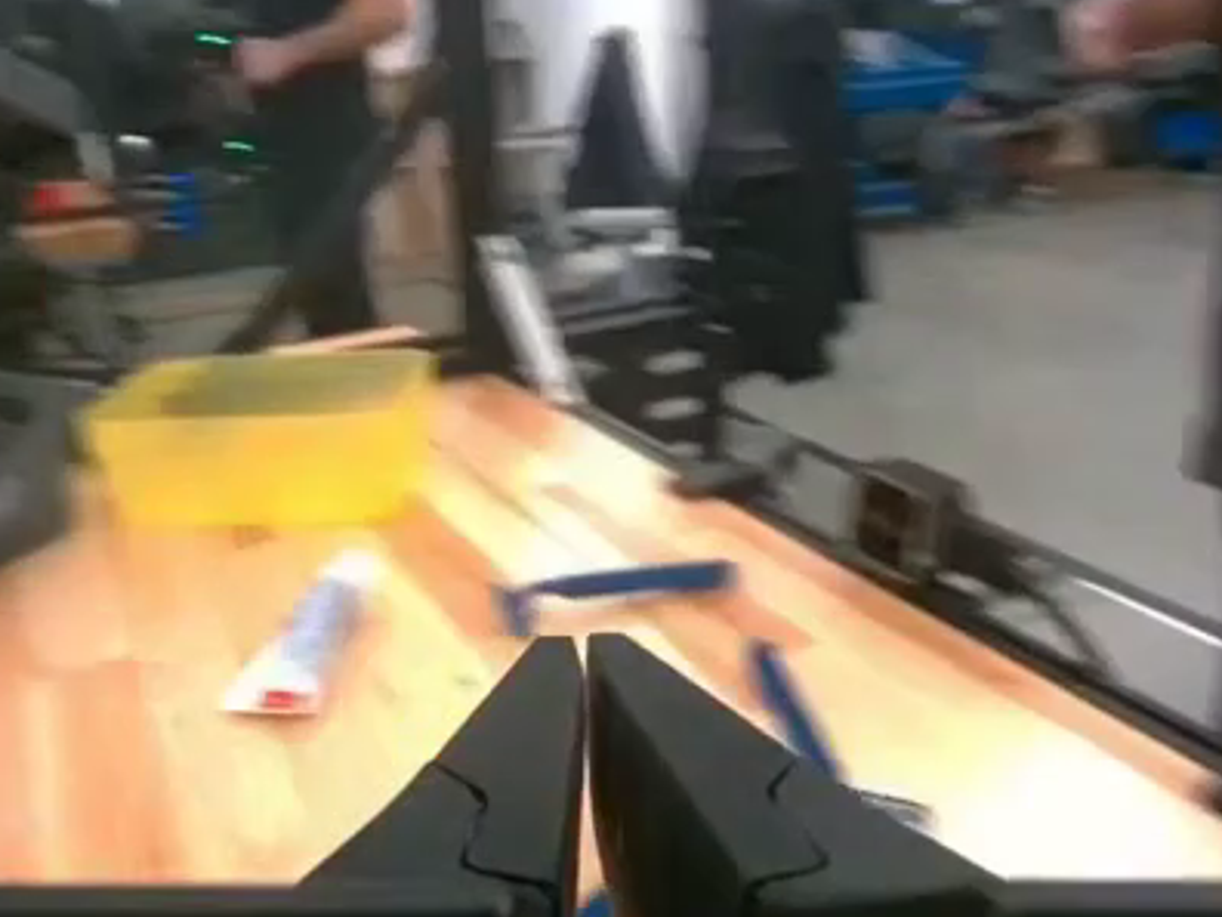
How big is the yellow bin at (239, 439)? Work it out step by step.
True span ~ 19.0 cm
Edge pixels: (87, 436), (427, 436)
Span in pixels = 427 - 87 = 340 px
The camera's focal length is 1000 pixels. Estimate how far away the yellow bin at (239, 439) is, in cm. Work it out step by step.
Distance = focal length * true span / span in pixels = 1000 * 19.0 / 340 = 55.9 cm
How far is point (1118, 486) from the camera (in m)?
2.37
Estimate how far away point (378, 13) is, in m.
2.16
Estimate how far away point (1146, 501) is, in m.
2.29
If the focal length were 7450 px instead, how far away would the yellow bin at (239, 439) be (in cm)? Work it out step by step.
Distance = focal length * true span / span in pixels = 7450 * 19.0 / 340 = 416.3 cm
